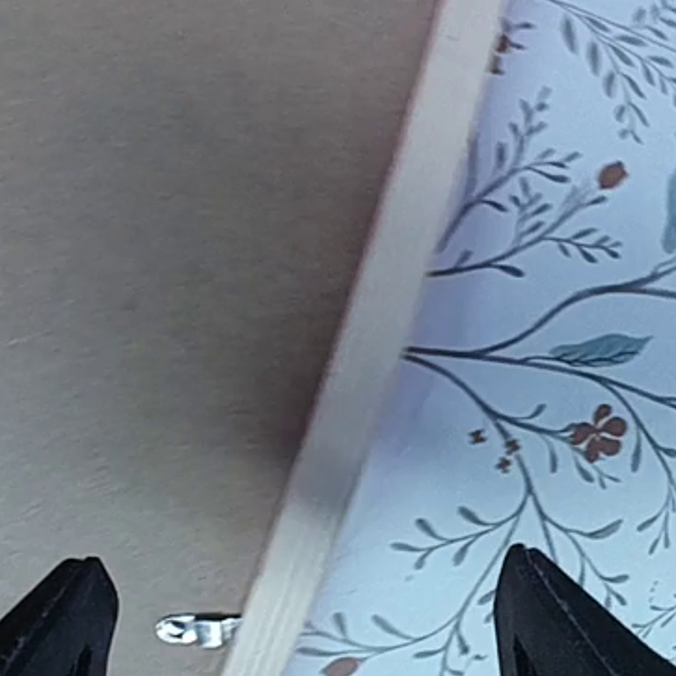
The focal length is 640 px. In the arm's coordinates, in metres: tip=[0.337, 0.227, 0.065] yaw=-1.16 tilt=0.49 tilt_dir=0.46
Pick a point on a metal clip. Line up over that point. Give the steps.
Metal clip: at (207, 632)
Where the gripper would land: (305, 499)
Gap right in the picture ≈ -0.026 m
Gap up in the picture ≈ -0.039 m
Picture right, in the arm's axes = (cos(yaw), sin(yaw)) = (cos(-1.16), sin(-1.16)) = (0.399, -0.917)
Picture up, in the arm's axes = (-sin(yaw), cos(yaw)) = (0.917, 0.399)
Move = gap right × picture right + gap up × picture up = -0.026 × (0.399, -0.917) + (-0.039) × (0.917, 0.399) = (-0.046, 0.008) m
Target = tip + move = (0.337, 0.227) + (-0.046, 0.008) = (0.291, 0.235) m
Distance to move = √((-0.046)² + 0.008²) = 0.047 m
Lined up to begin with (within 0.02 m)? 0.047 ≥ 0.02, so no
